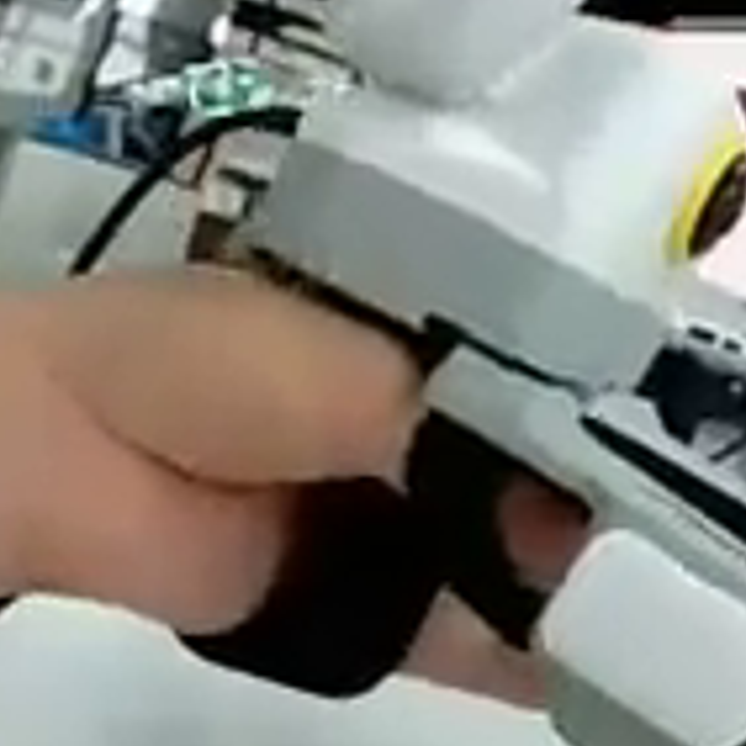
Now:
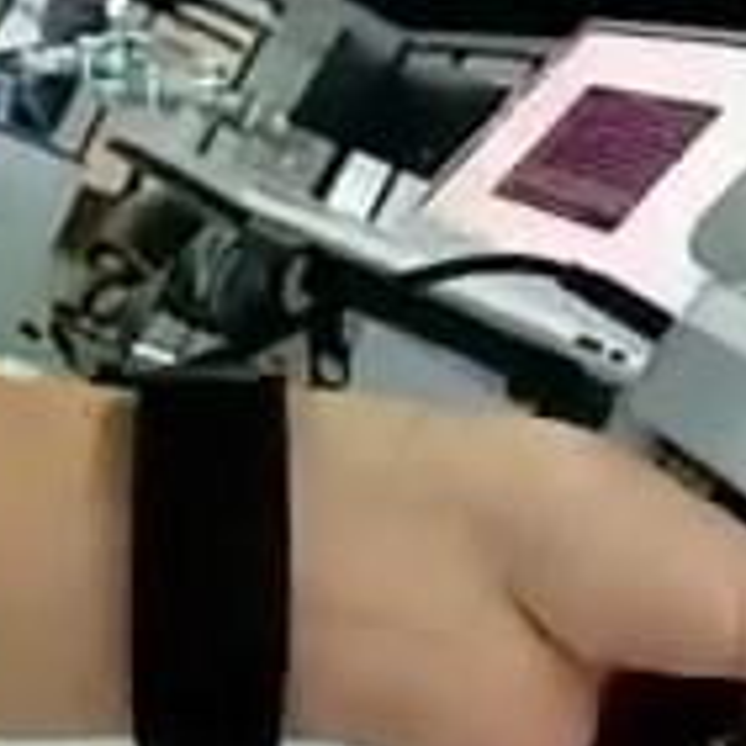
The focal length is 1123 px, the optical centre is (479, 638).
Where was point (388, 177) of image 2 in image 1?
hidden
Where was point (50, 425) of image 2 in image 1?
moved
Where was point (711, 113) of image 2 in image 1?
out of view
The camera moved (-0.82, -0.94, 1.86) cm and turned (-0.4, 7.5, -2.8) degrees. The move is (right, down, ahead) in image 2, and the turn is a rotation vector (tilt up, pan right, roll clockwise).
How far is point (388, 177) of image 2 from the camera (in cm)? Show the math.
Same point in image 1: hidden, so can't triangulate
Estimated depth ≈ 282.0 cm
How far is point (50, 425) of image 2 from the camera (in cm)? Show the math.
Same point in image 1: it moved, so can't triangulate
Estimated depth ≈ 15.5 cm
